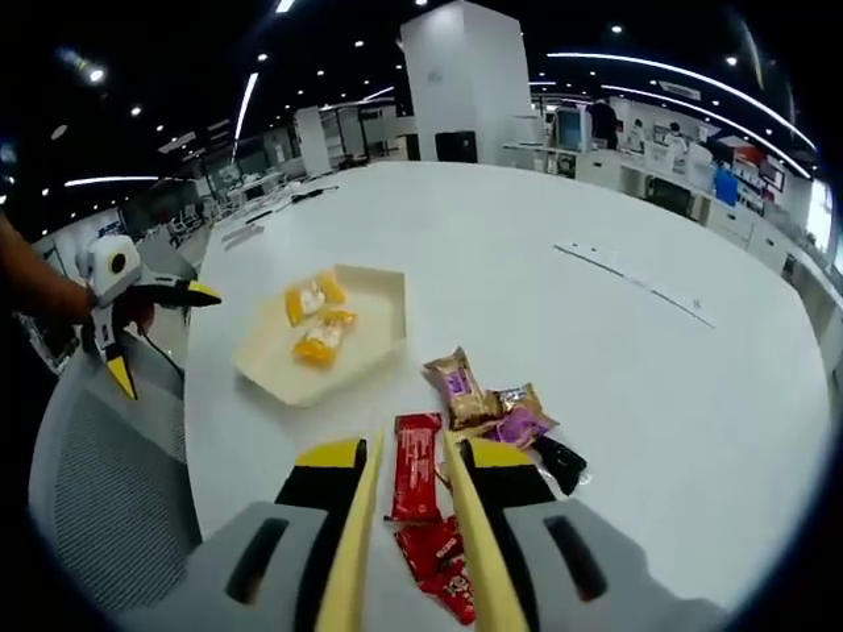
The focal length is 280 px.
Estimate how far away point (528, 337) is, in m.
0.263
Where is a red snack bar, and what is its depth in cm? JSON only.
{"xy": [428, 545], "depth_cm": 12.4}
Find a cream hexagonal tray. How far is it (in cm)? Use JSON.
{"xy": [265, 358], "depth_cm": 28.3}
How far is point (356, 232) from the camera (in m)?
0.564
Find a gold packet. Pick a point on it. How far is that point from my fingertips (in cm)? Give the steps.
Where the fingertips would meet: at (440, 432), depth ≈ 12.8 cm
Gold packet: at (452, 374), depth ≈ 22.0 cm
Ahead = object depth − fingertip depth = 22.0 − 12.8 = 9.2 cm
Right of the fingertips ≈ 1.7 cm
Down from the fingertips ≈ -1.1 cm
Distance = √(ahead² + right² + down²) = √(9.2² + 1.7² + (-1.1)²) = 9.4 cm
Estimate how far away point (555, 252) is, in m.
0.392
